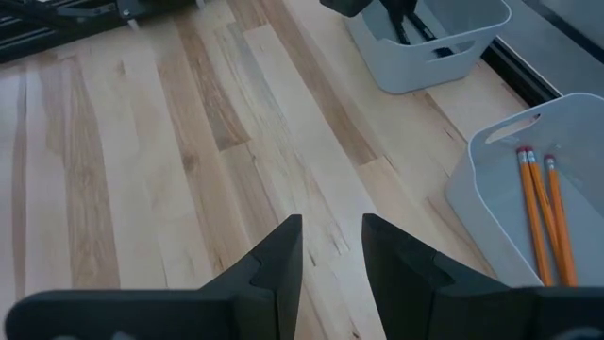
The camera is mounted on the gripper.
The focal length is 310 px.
Find the depth of the pencils at (546,212). (Unit: cm) Round it. Answer in JSON. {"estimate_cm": 29}
How far is the pencils at (546,212) to the surface at (435,82)? (Unit: cm) Round it. Answer in JSON. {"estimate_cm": 18}
Can you tell me which is farther away, the surface at (465,213) or the surface at (295,138)? Answer in JSON. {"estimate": "surface at (295,138)"}
